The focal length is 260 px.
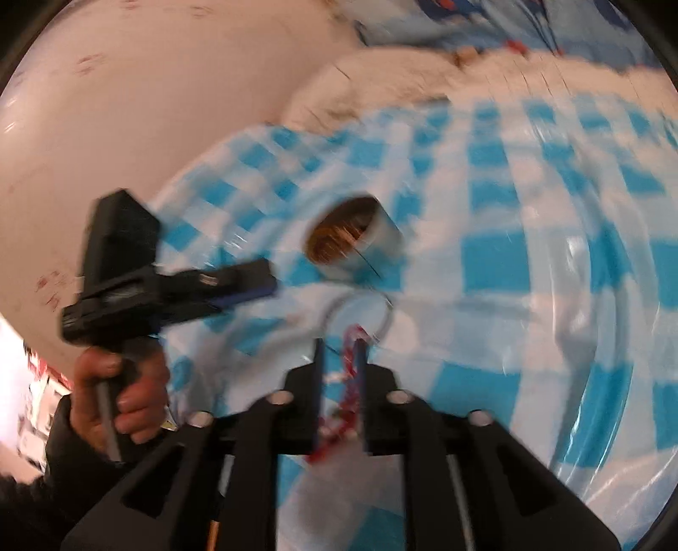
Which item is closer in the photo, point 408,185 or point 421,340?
point 421,340

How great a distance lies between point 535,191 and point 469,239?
104 mm

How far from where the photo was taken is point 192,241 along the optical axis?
0.407m

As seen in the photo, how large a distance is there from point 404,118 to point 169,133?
721mm

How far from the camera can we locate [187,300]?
12.8 cm

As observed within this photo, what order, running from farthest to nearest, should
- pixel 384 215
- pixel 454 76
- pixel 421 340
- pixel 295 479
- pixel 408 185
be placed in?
pixel 454 76
pixel 408 185
pixel 384 215
pixel 421 340
pixel 295 479

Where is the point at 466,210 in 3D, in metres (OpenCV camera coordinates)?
(0.128, -0.075, 0.236)

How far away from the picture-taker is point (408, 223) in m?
0.269

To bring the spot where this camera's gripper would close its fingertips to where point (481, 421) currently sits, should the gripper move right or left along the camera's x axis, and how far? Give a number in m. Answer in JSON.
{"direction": "right", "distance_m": 0.043}

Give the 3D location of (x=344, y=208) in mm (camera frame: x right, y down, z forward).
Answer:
(6, -89, 299)

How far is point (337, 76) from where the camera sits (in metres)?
0.688

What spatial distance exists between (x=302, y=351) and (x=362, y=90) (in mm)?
855

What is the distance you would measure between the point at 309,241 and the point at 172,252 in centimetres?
28.4

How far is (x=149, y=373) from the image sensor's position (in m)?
0.148

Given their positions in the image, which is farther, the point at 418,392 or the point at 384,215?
the point at 384,215

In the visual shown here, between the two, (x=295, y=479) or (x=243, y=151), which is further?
(x=243, y=151)

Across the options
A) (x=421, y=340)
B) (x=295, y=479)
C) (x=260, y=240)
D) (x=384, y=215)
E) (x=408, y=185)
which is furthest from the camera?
(x=260, y=240)

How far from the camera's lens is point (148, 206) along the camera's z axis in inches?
14.31

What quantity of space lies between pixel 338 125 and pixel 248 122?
364mm

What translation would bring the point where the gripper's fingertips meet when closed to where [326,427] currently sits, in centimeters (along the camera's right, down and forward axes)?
(-1.0, 6.2, 3.3)

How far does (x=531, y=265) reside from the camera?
152 millimetres

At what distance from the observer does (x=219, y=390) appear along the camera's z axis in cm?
24.0

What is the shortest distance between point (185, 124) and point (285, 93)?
1.514ft

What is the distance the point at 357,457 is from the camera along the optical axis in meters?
0.139

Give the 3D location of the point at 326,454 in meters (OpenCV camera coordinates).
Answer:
(-0.009, 0.112, 0.146)

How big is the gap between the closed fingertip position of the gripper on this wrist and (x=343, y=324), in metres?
0.103

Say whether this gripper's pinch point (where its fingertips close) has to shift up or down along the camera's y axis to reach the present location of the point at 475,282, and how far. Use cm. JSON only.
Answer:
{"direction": "up", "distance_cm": 3.8}
